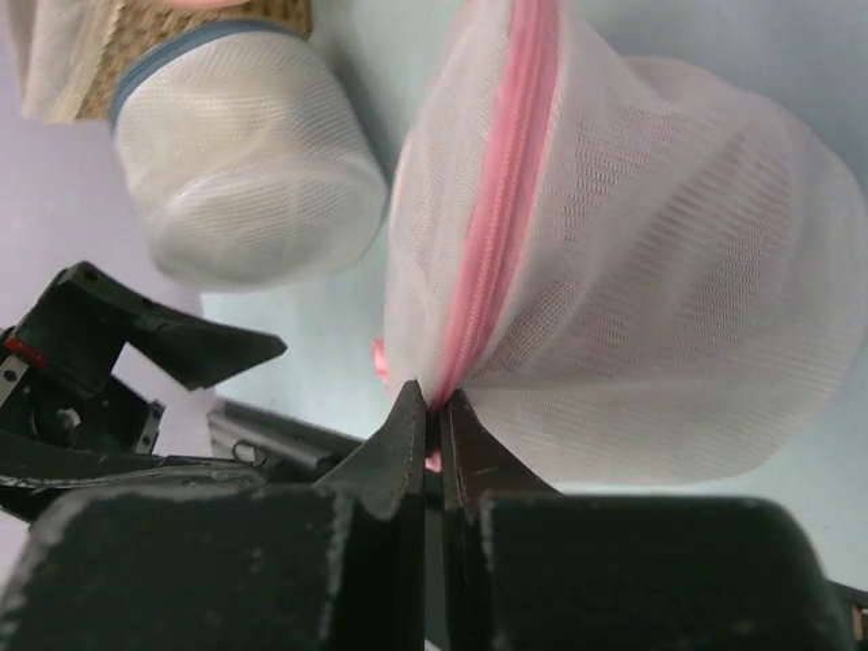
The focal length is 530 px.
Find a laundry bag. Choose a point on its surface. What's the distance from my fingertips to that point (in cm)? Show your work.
Where the fingertips would meet: at (435, 389), depth ≈ 14.9 cm
Laundry bag: at (258, 186), depth ≈ 30.1 cm
Ahead = object depth − fingertip depth = 30.1 − 14.9 = 15.2 cm
Right of the fingertips ≈ -10.2 cm
Down from the fingertips ≈ -9.8 cm
Total distance = √(ahead² + right² + down²) = √(15.2² + (-10.2)² + (-9.8)²) = 20.8 cm
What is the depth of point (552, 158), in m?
0.109
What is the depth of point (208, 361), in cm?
32.4
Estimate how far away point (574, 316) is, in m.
0.124
